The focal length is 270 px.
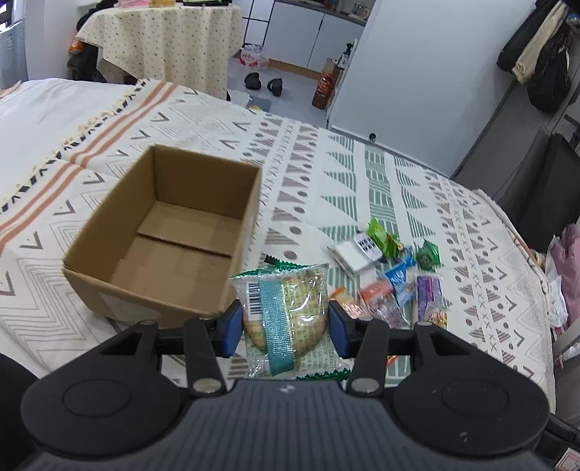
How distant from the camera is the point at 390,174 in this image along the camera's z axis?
590 mm

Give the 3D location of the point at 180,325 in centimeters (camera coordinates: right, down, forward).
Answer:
(-8.6, 6.7, 19.9)

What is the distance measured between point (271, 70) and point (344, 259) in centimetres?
247.0

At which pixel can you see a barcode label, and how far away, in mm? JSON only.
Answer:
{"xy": [254, 300], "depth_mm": 134}

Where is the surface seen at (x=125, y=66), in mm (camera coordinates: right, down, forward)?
(-505, -553, 599)

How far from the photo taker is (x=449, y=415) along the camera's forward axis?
43mm

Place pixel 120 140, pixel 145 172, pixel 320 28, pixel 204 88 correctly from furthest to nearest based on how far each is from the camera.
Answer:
pixel 320 28, pixel 204 88, pixel 120 140, pixel 145 172

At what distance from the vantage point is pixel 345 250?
37.6 cm

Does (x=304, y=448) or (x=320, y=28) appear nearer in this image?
(x=304, y=448)

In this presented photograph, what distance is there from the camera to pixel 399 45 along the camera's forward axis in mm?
1089

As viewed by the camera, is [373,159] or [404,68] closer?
[373,159]

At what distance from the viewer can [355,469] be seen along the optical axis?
34mm

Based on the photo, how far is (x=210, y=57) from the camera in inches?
28.14

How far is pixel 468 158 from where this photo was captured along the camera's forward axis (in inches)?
56.23

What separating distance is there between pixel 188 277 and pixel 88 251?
0.401 feet

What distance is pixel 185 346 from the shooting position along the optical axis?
0.077 m

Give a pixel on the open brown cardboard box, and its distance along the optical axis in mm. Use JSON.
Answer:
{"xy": [109, 290], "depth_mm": 173}

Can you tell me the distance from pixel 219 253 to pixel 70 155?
389mm

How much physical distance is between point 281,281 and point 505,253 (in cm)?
66.2
